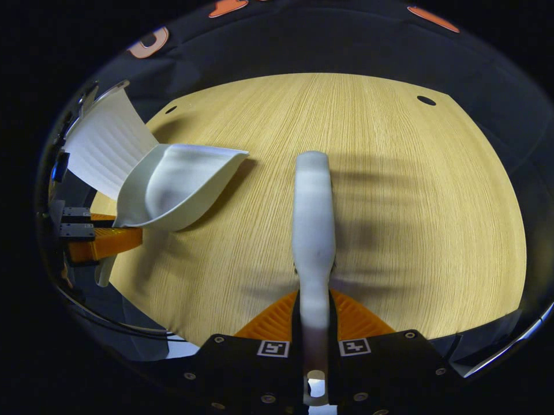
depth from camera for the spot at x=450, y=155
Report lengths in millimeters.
Approximately 161 mm
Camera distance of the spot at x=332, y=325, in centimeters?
Approximately 8.6 cm
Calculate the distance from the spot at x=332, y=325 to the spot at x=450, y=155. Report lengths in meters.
Approximately 0.275 m
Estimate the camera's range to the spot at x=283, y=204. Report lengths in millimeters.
Approximately 191 mm
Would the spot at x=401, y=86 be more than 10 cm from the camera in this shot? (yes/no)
Yes
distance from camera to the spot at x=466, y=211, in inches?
Approximately 5.0 in
